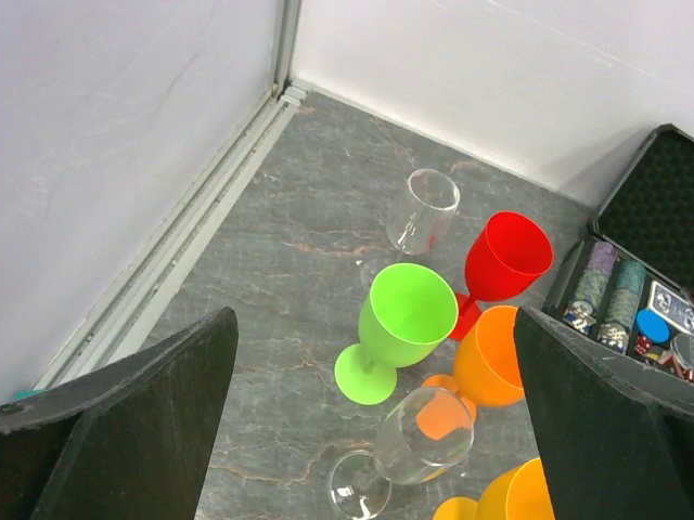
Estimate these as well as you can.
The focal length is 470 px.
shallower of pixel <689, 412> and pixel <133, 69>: pixel <689, 412>
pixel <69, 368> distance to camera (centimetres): 50
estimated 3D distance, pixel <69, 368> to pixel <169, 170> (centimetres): 26
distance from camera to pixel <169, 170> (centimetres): 61
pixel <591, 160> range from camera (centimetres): 79
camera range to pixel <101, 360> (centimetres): 50
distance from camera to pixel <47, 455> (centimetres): 7
